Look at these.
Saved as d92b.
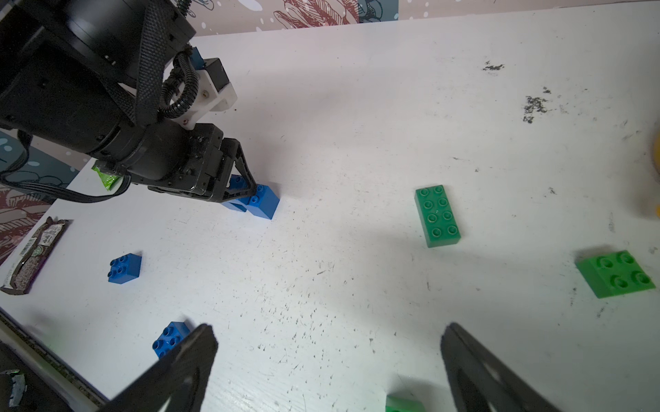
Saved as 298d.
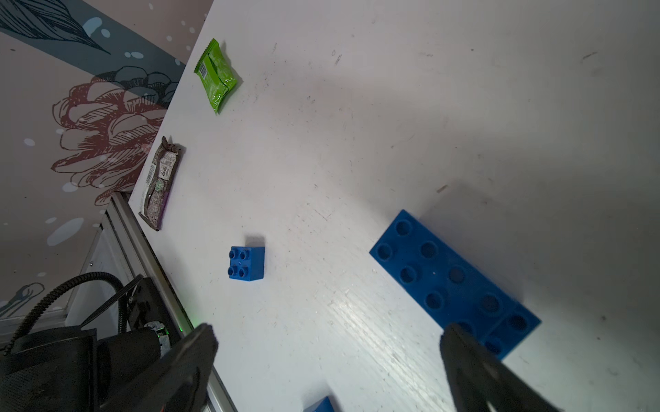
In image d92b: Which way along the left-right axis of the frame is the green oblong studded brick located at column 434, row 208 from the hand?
right
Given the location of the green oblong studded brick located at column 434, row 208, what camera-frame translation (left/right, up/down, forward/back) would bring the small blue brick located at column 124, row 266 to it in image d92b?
right by 0.418 m; up by 0.081 m; back by 0.070 m
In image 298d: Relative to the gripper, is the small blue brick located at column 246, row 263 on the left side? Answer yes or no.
yes
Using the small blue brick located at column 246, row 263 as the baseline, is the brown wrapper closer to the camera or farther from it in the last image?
farther
